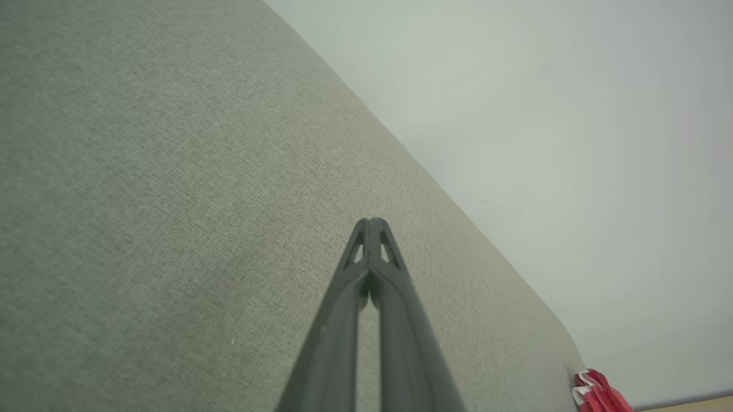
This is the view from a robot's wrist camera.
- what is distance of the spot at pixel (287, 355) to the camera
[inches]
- About 6.1 in from the camera.
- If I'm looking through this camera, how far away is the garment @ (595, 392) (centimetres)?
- 39.9 cm.
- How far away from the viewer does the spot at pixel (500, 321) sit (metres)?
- 0.338 m from the camera.
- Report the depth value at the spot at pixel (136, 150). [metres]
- Close to 0.149 m.
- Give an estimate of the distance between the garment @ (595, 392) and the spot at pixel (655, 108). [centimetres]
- ~49.9 cm
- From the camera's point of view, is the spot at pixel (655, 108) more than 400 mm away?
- Yes
